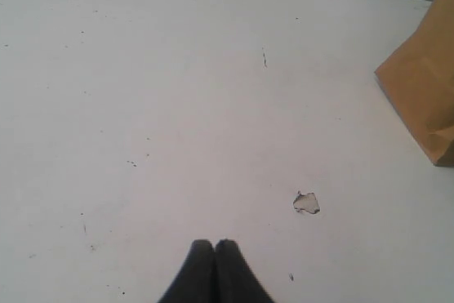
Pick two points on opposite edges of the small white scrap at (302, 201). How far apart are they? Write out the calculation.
Real span ≈ 1.9 cm
Edge pixels: (294, 201), (317, 203)
Apparent span = √((317 − 294)² + (203 − 201)²) = 23 px
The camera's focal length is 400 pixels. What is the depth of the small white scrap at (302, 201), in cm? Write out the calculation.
Depth = focal length × real span ÷ apparent span = 400 × 1.9 ÷ 23 = 33.0 cm
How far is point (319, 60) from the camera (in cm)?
48.0
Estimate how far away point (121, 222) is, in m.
0.279
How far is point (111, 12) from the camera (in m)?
0.500
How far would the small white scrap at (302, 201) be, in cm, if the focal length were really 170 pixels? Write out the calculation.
Depth = focal length × real span ÷ apparent span = 170 × 1.9 ÷ 23 = 14.0 cm
